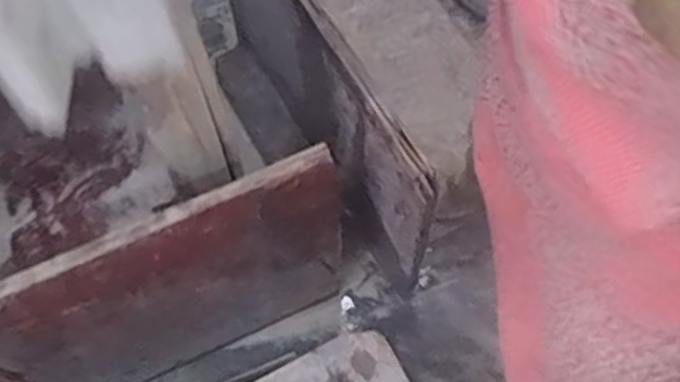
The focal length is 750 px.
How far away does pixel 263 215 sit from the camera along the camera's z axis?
33.17 inches

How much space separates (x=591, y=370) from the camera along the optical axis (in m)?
0.537

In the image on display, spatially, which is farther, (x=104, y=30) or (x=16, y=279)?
(x=16, y=279)

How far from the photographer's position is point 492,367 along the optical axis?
42.68 inches

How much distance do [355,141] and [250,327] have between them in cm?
31.9

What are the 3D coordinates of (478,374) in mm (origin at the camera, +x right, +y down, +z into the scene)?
(201, 268, 1082)

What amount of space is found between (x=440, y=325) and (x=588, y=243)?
615 millimetres

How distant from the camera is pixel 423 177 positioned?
82.7 cm

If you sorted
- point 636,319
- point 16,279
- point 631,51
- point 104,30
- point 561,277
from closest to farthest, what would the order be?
point 631,51, point 104,30, point 636,319, point 561,277, point 16,279

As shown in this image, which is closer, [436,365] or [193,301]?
[193,301]

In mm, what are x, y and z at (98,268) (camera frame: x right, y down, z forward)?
(-250, 80, 768)

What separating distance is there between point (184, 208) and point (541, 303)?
0.366 meters

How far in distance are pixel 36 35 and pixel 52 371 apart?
0.687m

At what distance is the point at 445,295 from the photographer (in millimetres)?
1131

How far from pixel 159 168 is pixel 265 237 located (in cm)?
16.1

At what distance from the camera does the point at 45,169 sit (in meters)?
0.920

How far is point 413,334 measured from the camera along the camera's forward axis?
43.72 inches

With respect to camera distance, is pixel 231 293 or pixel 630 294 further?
pixel 231 293

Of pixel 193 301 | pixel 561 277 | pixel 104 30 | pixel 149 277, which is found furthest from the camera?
pixel 193 301

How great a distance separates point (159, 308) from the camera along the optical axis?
91.2cm

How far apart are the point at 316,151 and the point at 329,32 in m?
0.169

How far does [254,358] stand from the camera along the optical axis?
43.07 inches

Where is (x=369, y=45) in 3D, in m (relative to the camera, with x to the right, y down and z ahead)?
(0.052, -0.256, 1.362)
